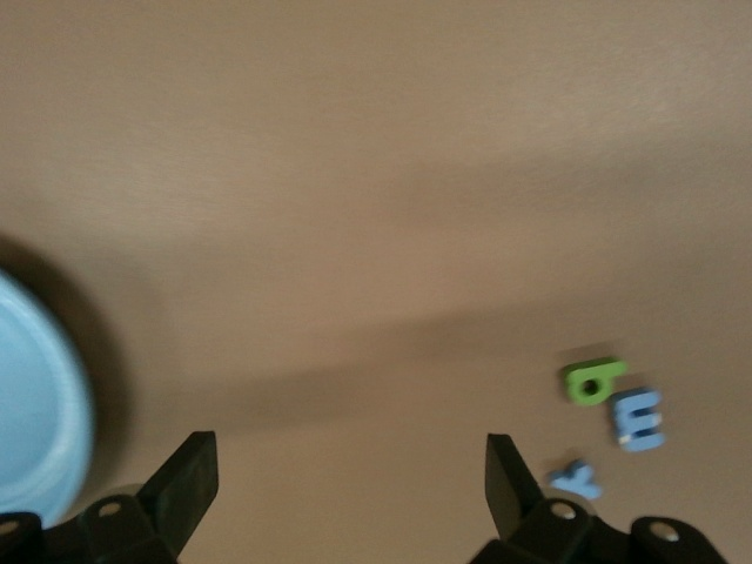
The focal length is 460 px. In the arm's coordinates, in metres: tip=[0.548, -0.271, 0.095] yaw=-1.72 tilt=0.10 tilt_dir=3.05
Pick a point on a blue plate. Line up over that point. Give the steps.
Blue plate: pixel (35, 411)
Where the gripper would land: (360, 361)
Error right in the image ≈ -0.189 m
Error up in the image ≈ -0.025 m
Image right, in the arm's axes = (cos(yaw), sin(yaw)) = (cos(-1.72), sin(-1.72)) = (-0.149, -0.989)
Image up, in the arm's axes = (-sin(yaw), cos(yaw)) = (0.989, -0.149)
Move = error right × image right + error up × image up = -0.189 × (-0.149, -0.989) + (-0.025) × (0.989, -0.149) = (0.003, 0.191) m
Target = tip + move = (0.548, -0.271) + (0.003, 0.191) = (0.551, -0.080) m
Distance to move = √(0.003² + 0.191²) = 0.191 m
Lined up before moving (within 0.02 m)? 0.191 ≥ 0.02, so no
